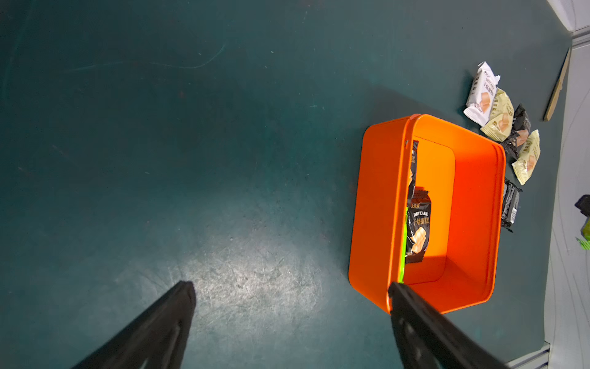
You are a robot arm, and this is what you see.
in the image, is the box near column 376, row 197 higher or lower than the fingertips The box near column 376, row 197 is higher in the image.
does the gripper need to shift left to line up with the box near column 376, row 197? no
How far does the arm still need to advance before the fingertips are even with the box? About 11 cm, forward only.
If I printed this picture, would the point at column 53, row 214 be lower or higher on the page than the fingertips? The point at column 53, row 214 is higher in the picture.
